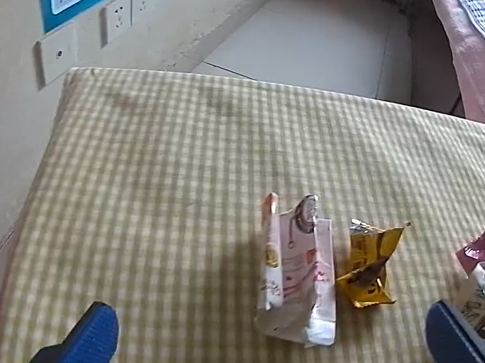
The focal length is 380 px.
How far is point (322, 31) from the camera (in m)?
1.566
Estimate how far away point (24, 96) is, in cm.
50.7
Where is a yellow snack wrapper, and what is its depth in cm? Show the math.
Location: (367, 287)
Edges: (363, 307), (374, 227)
Span in pixels = √((374 − 363)² + (307 − 227)²) = 81 px
Actual span ≈ 5.7 cm
Distance from the camera = focal length × actual span / span in pixels = 380 × 5.7 / 81 = 26.7 cm
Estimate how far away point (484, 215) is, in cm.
35.7
